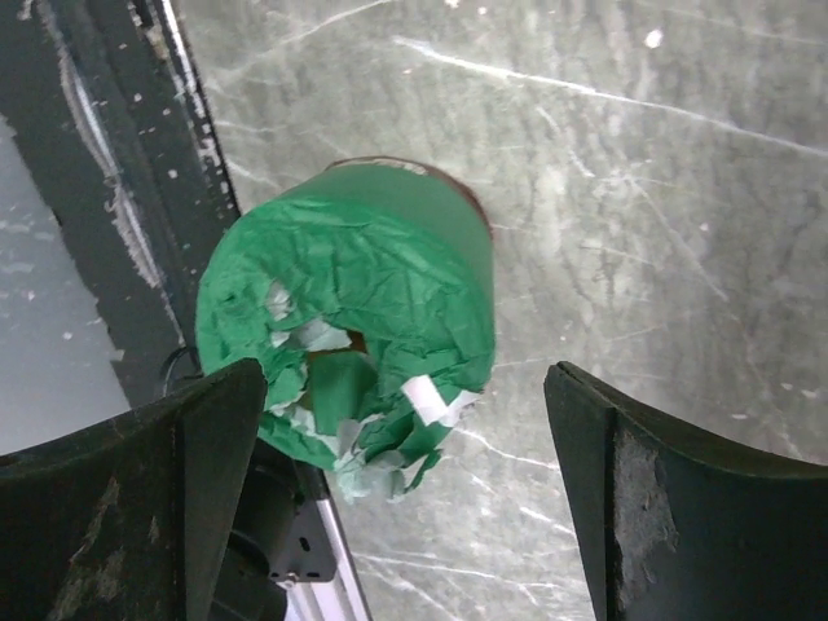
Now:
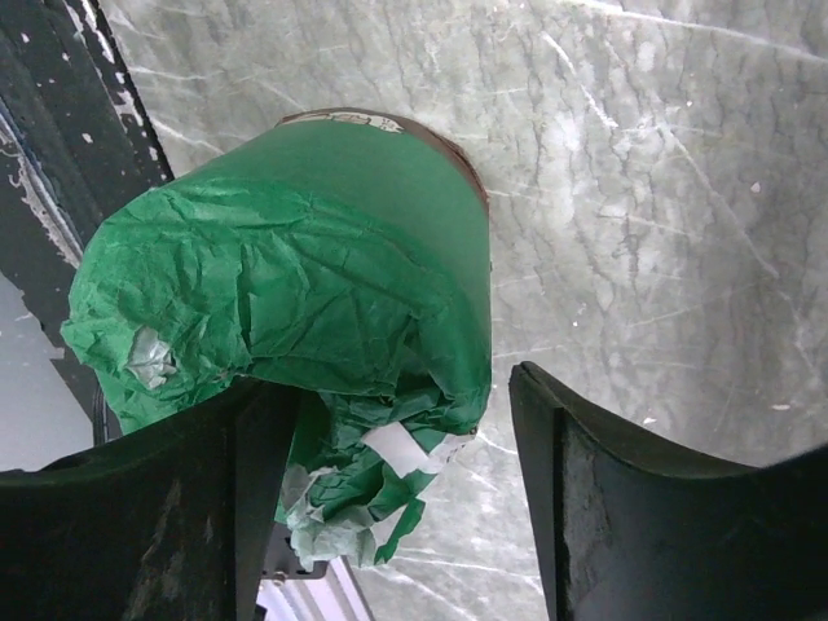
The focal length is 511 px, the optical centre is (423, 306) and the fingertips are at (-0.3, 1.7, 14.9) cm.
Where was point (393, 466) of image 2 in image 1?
[421, 415]
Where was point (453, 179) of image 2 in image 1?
[467, 210]
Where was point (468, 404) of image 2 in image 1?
[478, 366]
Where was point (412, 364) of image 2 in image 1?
[440, 330]
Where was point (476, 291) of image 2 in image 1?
[485, 288]
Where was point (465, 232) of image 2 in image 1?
[476, 247]
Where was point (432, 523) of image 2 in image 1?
[435, 526]
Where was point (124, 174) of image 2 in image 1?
[199, 203]
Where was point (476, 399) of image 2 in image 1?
[484, 362]
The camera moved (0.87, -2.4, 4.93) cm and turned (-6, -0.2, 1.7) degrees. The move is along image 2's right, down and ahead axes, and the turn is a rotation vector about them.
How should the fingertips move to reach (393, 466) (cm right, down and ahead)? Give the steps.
Same point in image 1: (421, 415)
Lens distortion: small
Corrected for the turn = (421, 415) rotated by (6, 0.2, -1.7) degrees = (425, 360)
Shift in y = 360 - 466 = -106 px
Pixels from centre = 360 - 306 = 54 px
Depth = (focal length · move down - pixels from centre · move ahead) / shift = (511 · (-2.4) - 54 · 4.93) / (-106) = (-1226.4 - 266.22) / (-106) = -1492.62 / (-106) = 14.1 cm
Right of the camera = (x - centre x) · depth / focal length = (393 - 423) · 14.1 / 511 = -0.8 cm
Down from the camera = (y - centre y) · depth / focal length = (466 - 306) · 14.1 / 511 = 4.4 cm
Offset = (right, down, depth) - fingertips = (-0.8, 4.4, 14.1) - (-0.3, 1.7, 14.9) = (-0.5, 2.7, -0.8) cm
Between the fingers? maybe
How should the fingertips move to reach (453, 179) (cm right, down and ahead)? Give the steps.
Same point in image 1: (467, 210)
Lens distortion: small
Corrected for the turn = (467, 210) rotated by (6, 0.2, -1.7) degrees = (466, 152)
Shift in y = 152 - 179 = -27 px
Pixels from centre = 152 - 306 = -154 px
Depth = (focal length · move down - pixels from centre · move ahead) / shift = (511 · (-2.4) - (-154) · 4.93) / (-27) = (-1226.4 - (-759.22)) / (-27) = -467.18 / (-27) = 17.3 cm
Right of the camera = (x - centre x) · depth / focal length = (453 - 423) · 17.3 / 511 = 1.0 cm
Down from the camera = (y - centre y) · depth / focal length = (179 - 306) · 17.3 / 511 = -4.3 cm
Offset = (right, down, depth) - fingertips = (1.0, -4.3, 17.3) - (-0.3, 1.7, 14.9) = (1.3, -6.0, 2.4) cm
Between the fingers? no
